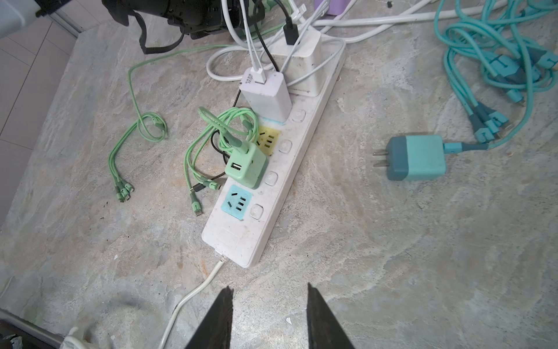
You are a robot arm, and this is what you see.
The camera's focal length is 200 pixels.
Direction to move the gripper sideways, toward the teal plug at x=418, y=157: right.
Horizontal move in the image needed to bring the white power strip at x=238, y=238 to the teal plug at x=418, y=157: right.
Gripper direction (vertical, image) to get closer to the teal plug at x=418, y=157: up.
